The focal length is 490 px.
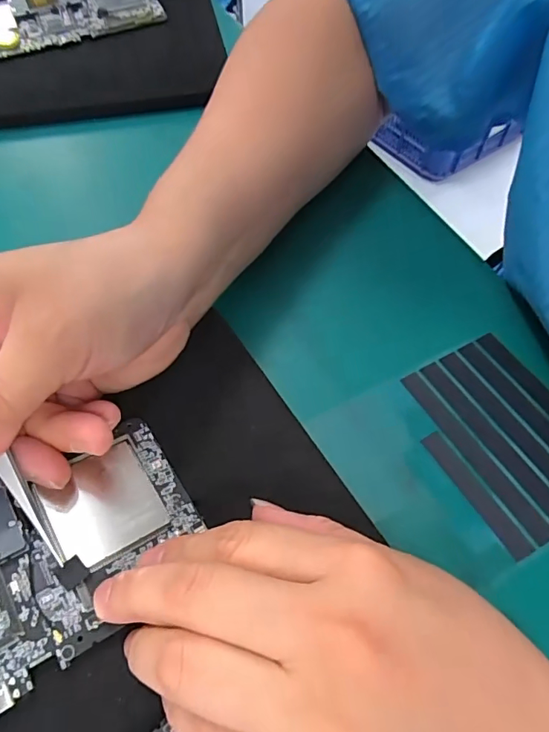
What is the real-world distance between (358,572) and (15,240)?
0.366 metres

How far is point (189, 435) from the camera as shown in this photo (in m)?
0.216

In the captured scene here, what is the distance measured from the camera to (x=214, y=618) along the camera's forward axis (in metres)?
0.129

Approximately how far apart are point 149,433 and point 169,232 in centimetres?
8.5

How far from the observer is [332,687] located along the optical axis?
11.7 centimetres

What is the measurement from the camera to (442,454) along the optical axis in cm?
23.5

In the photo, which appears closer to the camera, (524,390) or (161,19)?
(524,390)

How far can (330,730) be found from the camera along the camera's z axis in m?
0.114

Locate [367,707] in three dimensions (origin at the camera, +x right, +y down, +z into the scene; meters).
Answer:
(0.021, 0.079, 0.115)

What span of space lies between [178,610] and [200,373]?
0.118 metres

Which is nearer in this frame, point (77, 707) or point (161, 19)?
point (77, 707)

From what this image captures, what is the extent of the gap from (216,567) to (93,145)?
33.1cm

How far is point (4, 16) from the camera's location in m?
0.390

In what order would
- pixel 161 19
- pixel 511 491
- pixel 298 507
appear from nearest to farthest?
pixel 298 507, pixel 511 491, pixel 161 19

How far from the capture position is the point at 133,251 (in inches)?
7.21

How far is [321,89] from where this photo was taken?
27.4cm

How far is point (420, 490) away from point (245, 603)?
0.395 ft

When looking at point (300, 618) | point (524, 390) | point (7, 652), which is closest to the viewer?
point (300, 618)

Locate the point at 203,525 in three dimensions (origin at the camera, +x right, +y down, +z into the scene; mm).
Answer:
(-29, 64, 193)

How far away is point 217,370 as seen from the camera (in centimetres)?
23.4

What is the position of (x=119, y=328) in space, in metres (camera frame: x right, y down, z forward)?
(-0.056, -0.013, 0.171)

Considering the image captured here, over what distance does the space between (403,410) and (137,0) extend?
16.18 inches

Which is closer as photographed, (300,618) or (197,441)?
(300,618)
